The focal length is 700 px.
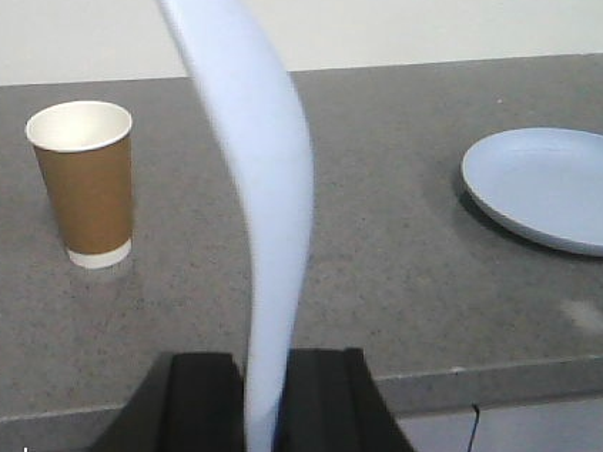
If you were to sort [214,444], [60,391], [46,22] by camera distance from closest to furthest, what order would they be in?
[214,444], [60,391], [46,22]

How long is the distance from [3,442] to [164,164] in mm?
369

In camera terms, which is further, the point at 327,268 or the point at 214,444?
the point at 327,268

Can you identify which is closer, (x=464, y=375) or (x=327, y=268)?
(x=464, y=375)

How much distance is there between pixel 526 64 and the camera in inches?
41.71

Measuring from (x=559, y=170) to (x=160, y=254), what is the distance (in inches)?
17.13

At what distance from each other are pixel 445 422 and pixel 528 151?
1.149 feet

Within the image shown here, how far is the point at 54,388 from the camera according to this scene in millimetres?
513

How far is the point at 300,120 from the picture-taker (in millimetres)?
108

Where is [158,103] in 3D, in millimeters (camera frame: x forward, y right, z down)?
(919, -188, -162)

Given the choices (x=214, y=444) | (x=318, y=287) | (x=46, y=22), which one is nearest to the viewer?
(x=214, y=444)

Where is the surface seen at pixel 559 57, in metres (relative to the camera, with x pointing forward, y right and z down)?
(1.085, 0.385, -0.252)

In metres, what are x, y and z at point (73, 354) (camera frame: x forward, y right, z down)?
(0.542, -0.178, 0.100)

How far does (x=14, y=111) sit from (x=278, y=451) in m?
0.885

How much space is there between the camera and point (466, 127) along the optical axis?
0.882 meters

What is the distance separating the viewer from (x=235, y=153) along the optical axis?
0.333 feet

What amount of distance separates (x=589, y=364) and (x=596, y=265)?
0.123m

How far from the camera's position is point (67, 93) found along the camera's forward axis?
937mm

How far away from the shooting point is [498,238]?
0.691 m

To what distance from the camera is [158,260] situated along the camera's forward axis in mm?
642

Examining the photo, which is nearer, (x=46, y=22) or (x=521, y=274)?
(x=521, y=274)

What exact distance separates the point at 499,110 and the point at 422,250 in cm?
33.9

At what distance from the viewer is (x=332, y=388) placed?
0.353 ft
